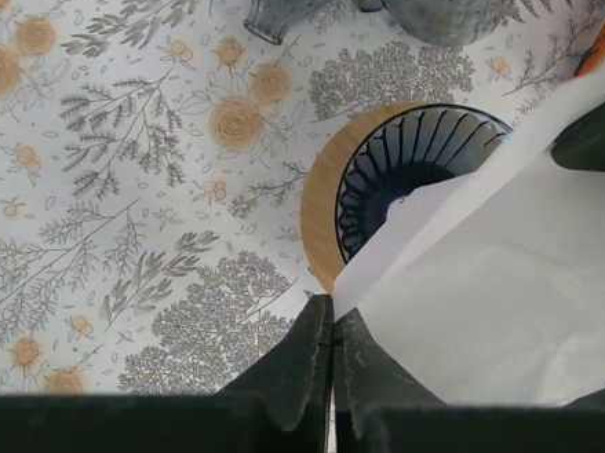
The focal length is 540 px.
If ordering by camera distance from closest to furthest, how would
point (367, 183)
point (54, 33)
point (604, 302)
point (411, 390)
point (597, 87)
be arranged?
point (411, 390)
point (597, 87)
point (604, 302)
point (367, 183)
point (54, 33)

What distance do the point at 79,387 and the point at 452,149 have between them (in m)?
0.332

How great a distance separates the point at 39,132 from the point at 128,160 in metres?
0.068

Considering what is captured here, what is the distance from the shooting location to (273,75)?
417 millimetres

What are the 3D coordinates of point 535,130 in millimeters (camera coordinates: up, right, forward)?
(28, 67, 151)

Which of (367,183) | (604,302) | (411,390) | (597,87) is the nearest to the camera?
(411,390)

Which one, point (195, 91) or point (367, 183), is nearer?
point (367, 183)

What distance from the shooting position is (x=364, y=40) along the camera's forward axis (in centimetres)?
41.8

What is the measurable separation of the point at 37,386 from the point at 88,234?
0.397 feet

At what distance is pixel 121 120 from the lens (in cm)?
41.4

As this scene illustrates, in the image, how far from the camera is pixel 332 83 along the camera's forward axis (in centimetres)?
41.8

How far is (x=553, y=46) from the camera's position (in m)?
0.423

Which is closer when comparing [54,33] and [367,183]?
[367,183]

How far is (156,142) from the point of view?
415 mm

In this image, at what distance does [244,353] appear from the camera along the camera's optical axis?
41.8 centimetres

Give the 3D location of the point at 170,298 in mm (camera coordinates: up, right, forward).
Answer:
(-55, -100, 416)

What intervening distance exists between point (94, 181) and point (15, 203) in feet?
0.196

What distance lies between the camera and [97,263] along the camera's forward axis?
415mm

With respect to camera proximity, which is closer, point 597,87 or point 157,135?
point 597,87

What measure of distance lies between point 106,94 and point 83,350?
0.194 metres

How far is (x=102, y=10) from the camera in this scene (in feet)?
1.354

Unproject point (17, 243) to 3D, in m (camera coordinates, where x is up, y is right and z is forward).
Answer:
(-0.013, -0.212, 0.413)

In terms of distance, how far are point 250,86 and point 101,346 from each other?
228 mm
